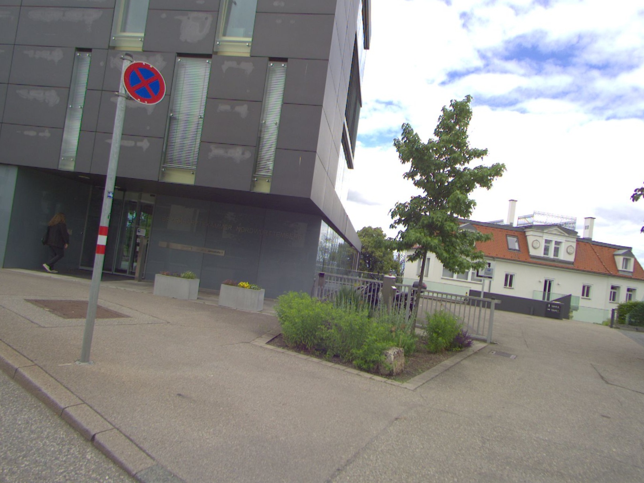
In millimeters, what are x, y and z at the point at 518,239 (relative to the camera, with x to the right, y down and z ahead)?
(18261, -190, 35986)

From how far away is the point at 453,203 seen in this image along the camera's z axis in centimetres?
803

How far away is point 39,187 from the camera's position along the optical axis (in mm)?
12121

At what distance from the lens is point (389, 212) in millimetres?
9046

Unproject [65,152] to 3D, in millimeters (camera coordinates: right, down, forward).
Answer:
(-6886, -2290, 11200)

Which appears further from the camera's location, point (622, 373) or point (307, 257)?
point (307, 257)

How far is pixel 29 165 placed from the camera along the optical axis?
11.2 metres

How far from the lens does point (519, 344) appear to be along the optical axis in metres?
10.7

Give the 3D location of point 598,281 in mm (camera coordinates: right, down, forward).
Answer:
(25976, 3664, 35812)

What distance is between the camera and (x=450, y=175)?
29.3ft

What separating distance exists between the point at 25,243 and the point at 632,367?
16.5m

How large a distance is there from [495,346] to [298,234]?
6627 mm

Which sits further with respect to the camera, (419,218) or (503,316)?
(503,316)

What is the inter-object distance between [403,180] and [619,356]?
7.87 m

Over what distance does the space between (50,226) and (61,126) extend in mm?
2773

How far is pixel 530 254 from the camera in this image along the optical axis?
35.3 metres

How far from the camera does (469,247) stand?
865 centimetres

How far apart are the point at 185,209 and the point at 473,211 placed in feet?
30.7

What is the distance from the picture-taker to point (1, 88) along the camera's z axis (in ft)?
38.2

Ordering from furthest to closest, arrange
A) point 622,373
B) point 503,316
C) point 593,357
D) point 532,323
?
point 503,316 → point 532,323 → point 593,357 → point 622,373

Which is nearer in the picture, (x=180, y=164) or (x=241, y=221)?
(x=180, y=164)

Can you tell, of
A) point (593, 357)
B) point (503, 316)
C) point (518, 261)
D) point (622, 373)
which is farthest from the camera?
point (518, 261)

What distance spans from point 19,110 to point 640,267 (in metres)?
47.6
